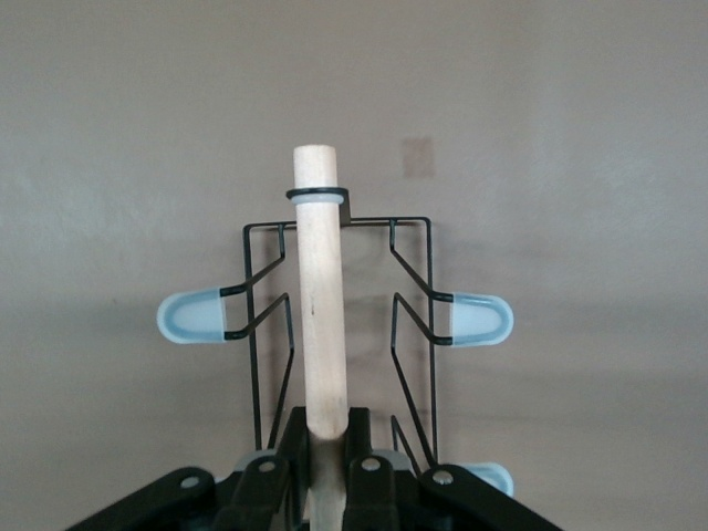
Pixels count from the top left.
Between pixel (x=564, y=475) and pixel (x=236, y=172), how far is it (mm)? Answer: 336 mm
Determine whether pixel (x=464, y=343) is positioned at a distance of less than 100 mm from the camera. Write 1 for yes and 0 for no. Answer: 0
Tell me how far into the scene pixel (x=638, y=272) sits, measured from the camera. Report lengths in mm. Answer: 317 mm
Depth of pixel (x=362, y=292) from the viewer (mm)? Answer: 319 mm
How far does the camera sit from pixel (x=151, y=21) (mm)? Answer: 313 mm
